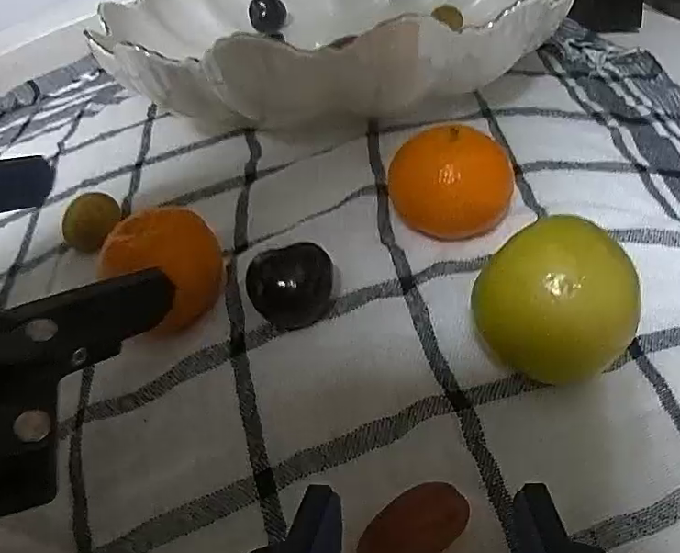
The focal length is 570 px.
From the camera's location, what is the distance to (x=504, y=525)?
5.07 inches

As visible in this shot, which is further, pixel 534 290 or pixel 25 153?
pixel 25 153

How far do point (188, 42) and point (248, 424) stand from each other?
0.981 feet

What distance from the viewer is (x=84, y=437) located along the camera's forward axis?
168 mm

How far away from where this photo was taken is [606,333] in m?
0.133

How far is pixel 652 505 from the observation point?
124mm

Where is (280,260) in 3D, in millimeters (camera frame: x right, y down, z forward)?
(-19, -5, 183)

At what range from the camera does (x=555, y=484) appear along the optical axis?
0.440 ft

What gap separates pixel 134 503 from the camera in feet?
0.488

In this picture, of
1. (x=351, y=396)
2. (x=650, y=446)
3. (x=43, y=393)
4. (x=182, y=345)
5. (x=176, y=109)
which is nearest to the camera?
(x=43, y=393)

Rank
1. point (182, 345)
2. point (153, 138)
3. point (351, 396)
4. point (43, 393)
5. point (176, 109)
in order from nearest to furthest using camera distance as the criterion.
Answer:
1. point (43, 393)
2. point (351, 396)
3. point (182, 345)
4. point (176, 109)
5. point (153, 138)

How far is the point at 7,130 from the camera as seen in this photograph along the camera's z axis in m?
0.377

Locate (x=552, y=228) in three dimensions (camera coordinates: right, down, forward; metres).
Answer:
(0.056, -0.014, 0.144)

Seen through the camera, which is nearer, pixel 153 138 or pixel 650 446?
pixel 650 446

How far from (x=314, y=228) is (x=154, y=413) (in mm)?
95

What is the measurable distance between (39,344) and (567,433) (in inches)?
5.40

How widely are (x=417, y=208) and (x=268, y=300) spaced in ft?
0.206

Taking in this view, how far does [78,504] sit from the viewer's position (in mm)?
151

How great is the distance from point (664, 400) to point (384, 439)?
0.281 ft

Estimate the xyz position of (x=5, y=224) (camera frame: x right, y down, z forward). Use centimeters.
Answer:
(-18.8, -3.4, 27.6)

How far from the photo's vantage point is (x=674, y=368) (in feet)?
0.505
